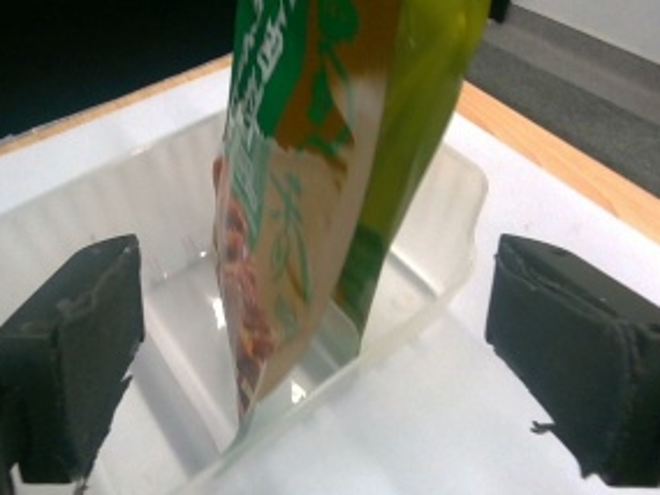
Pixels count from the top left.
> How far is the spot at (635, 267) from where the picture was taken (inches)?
13.1 inches
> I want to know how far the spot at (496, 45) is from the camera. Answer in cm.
172.6 centimeters
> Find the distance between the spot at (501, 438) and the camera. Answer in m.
0.262 meters
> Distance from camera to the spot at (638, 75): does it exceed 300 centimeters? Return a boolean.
false
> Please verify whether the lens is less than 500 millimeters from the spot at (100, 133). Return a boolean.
true
